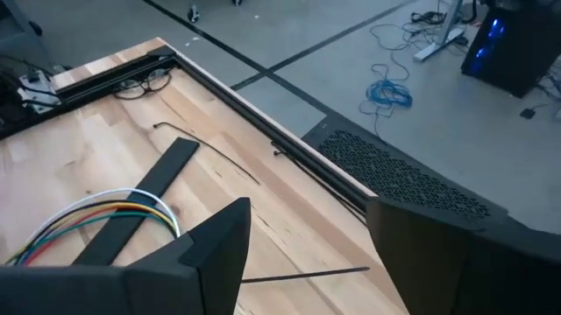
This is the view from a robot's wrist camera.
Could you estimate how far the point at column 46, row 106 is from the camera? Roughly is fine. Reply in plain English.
The camera is separated from the point at column 46, row 106 by 629 mm.
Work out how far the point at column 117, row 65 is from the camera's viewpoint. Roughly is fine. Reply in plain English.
The point at column 117, row 65 is at a depth of 772 mm.
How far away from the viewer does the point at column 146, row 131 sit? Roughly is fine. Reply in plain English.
The depth of the point at column 146, row 131 is 602 mm.
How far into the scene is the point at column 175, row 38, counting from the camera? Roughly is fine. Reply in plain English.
The distance from the camera to the point at column 175, row 38 is 2668 mm.
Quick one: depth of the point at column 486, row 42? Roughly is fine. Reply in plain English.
Looking through the camera, the point at column 486, row 42 is about 1940 mm away.
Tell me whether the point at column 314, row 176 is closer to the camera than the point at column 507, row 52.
yes
